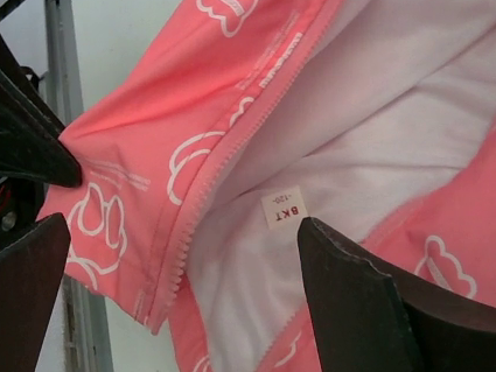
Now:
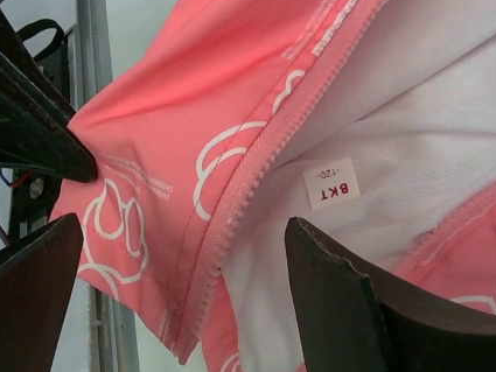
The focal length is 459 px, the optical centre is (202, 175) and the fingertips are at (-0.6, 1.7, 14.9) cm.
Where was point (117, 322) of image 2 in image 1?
[89, 344]
